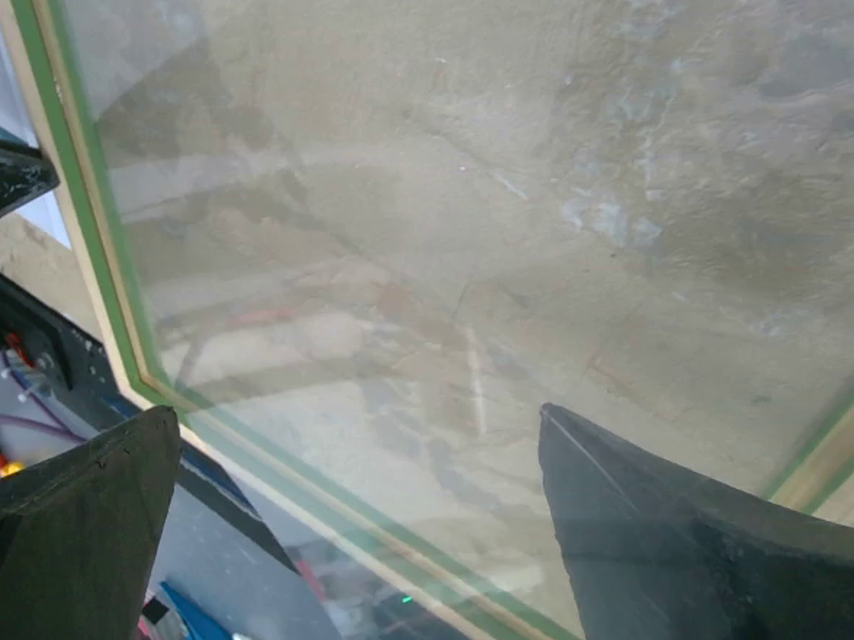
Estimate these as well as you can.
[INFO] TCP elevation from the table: 7.5 centimeters
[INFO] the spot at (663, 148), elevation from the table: 0.0 centimeters
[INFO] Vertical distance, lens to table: 15.2 centimeters
